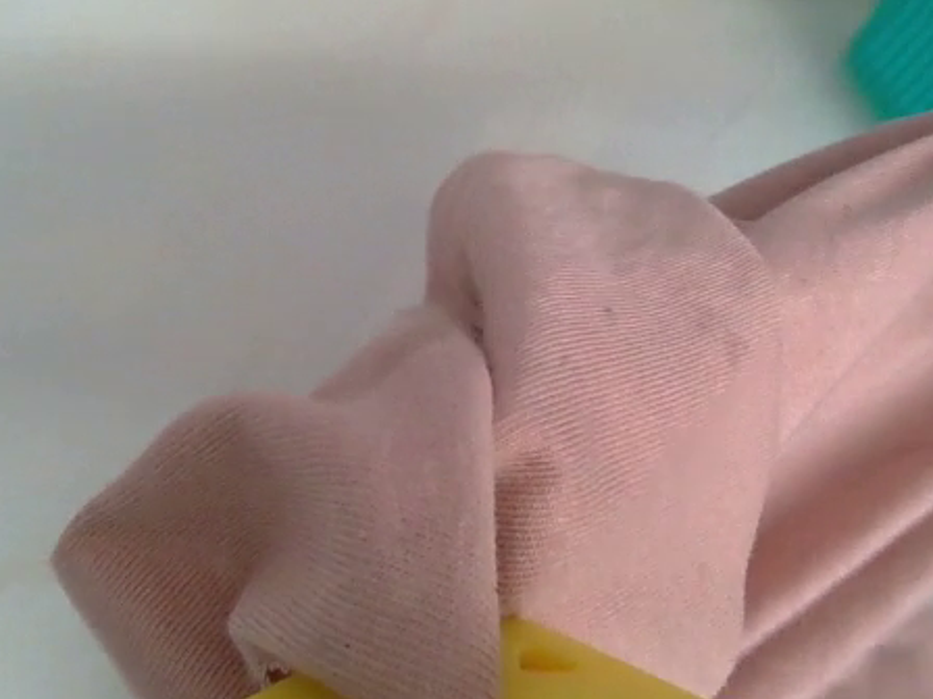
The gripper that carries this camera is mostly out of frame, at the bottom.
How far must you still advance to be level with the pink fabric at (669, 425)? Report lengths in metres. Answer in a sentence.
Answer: Along where the gripper points, the separation between its tips and the pink fabric at (669, 425) is 0.022 m.
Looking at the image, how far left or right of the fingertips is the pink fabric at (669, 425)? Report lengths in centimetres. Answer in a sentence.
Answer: The off-center distance of the pink fabric at (669, 425) from the gripper centerline is 2.5 cm to the right.
